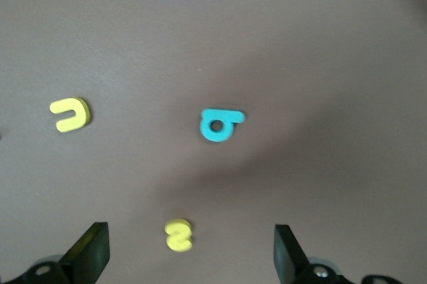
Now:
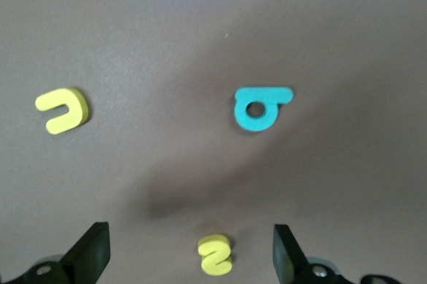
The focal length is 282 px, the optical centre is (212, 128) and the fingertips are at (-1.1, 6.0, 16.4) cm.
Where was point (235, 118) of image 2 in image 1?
[201, 131]
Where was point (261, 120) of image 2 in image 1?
[220, 134]
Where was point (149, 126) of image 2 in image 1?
[136, 131]
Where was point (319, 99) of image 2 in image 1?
[264, 122]
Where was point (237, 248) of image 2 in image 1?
[197, 231]
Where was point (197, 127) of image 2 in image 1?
[172, 135]
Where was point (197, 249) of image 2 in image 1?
[164, 229]
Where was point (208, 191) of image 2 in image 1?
[177, 185]
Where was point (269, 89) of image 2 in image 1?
[227, 111]
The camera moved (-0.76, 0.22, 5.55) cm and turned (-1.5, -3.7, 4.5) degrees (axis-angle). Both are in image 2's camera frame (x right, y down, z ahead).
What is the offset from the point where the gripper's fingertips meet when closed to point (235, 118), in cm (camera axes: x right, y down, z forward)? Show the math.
Match in image 1: (201, 131)
Lens distortion: small
Without the rotation = (201, 131) rotated by (1.5, 3.7, -4.5) degrees = (219, 124)
Parallax in x = 219 - 235 = -16 px
Pixels from centre = 219 - 212 = 7 px
Depth = (focal length × move right - pixels from centre × move ahead) / parallax = (282 × (-0.76) - 7 × 5.55) / (-16) = (-214.32 - 38.85) / (-16) = -253.17 / (-16) = 15.8 cm
Right of the camera = (x - centre x) × depth / focal length = (235 - 212) × 15.8 / 282 = 1.3 cm
Down from the camera = (y - centre y) × depth / focal length = (118 - 128) × 15.8 / 282 = -0.6 cm
Offset = (right, down, depth) - fingertips = (1.3, -0.6, 15.8) - (-1.1, 6.0, 16.4) = (2.4, -6.6, -0.6) cm
If I closed now, would that point be between the fingertips? no
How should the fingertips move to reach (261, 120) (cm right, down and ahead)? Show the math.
Match in image 1: (220, 134)
Lens distortion: small
Without the rotation = (220, 134) rotated by (1.5, 3.7, -4.5) degrees = (238, 125)
Parallax in x = 238 - 261 = -23 px
Pixels from centre = 238 - 212 = 26 px
Depth = (focal length × move right - pixels from centre × move ahead) / parallax = (282 × (-0.76) - 26 × 5.55) / (-23) = (-214.32 - 144.3) / (-23) = -358.62 / (-23) = 15.6 cm
Right of the camera = (x - centre x) × depth / focal length = (261 - 212) × 15.6 / 282 = 2.7 cm
Down from the camera = (y - centre y) × depth / focal length = (120 - 128) × 15.6 / 282 = -0.4 cm
Offset = (right, down, depth) - fingertips = (2.7, -0.4, 15.6) - (-1.1, 6.0, 16.4) = (3.8, -6.4, -0.8) cm
If I closed now, would that point be between the fingertips? no
